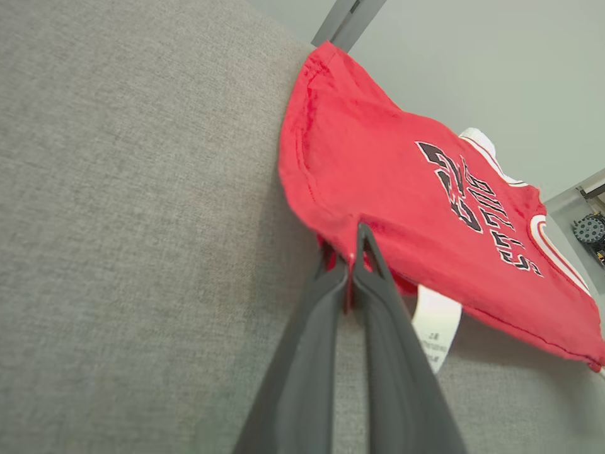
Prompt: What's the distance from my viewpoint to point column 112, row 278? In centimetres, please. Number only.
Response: 12.4

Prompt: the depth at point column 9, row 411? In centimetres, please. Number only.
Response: 9.6

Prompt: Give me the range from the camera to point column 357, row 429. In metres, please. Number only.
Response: 0.145

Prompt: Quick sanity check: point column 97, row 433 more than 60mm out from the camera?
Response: yes

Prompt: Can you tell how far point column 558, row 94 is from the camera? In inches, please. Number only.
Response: 27.4

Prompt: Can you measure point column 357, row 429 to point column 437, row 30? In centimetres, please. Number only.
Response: 71.7

